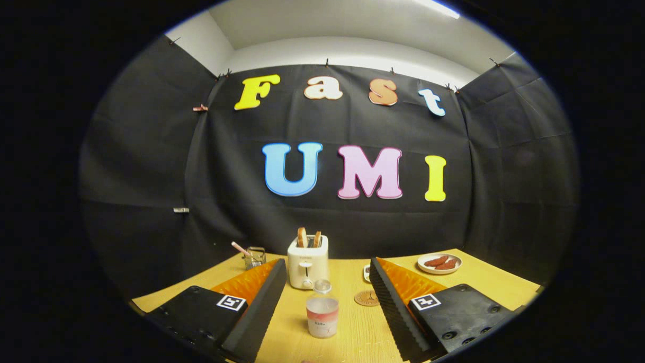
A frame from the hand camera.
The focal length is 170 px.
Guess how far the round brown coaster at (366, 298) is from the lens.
38.2cm.
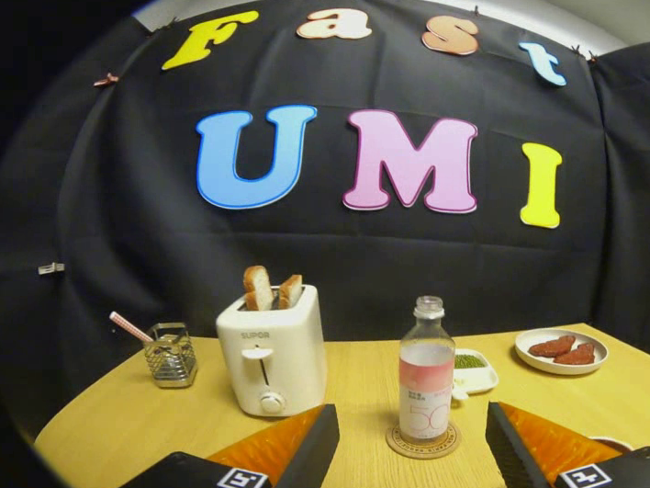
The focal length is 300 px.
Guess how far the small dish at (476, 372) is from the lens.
40.4cm.
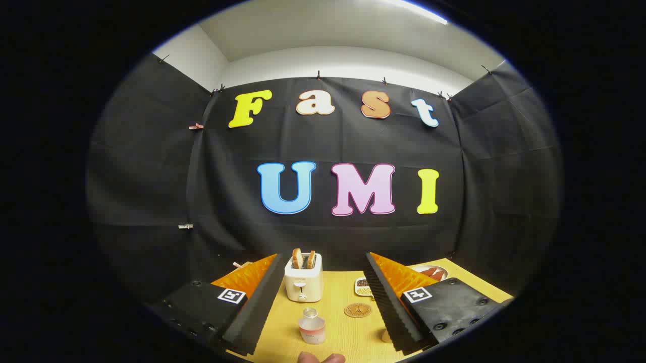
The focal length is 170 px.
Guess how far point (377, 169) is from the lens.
86.9cm.
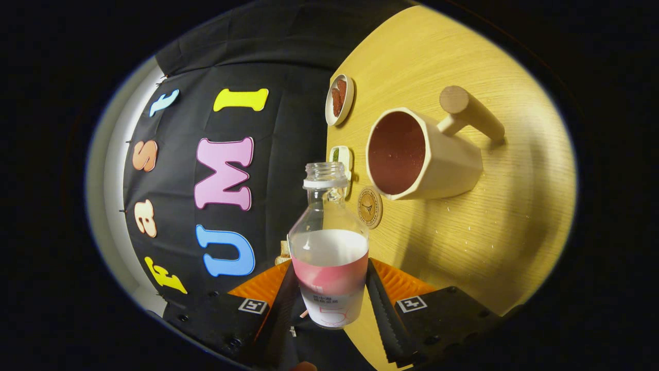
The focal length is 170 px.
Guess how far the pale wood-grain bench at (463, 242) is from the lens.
15.2cm.
